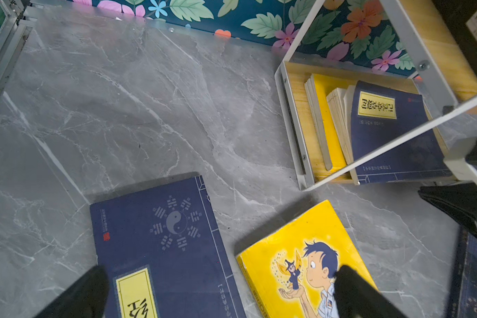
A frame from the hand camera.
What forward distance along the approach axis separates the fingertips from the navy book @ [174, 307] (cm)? about 7.9 cm
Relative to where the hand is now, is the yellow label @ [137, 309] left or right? left
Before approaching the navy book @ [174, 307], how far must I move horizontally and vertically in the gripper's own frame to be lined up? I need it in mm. 46 mm left, 151 mm down
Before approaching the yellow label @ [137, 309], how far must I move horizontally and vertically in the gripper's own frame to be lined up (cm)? 7.9 cm left, 14.1 cm down
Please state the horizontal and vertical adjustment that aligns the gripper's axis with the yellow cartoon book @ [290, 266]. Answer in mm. 84 mm right, 157 mm down
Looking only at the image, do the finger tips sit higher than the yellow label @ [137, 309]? yes
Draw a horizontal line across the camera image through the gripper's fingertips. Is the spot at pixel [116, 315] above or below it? below
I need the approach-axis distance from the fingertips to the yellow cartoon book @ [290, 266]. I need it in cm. about 12.6 cm
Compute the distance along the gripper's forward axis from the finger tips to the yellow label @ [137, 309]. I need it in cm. about 7.2 cm
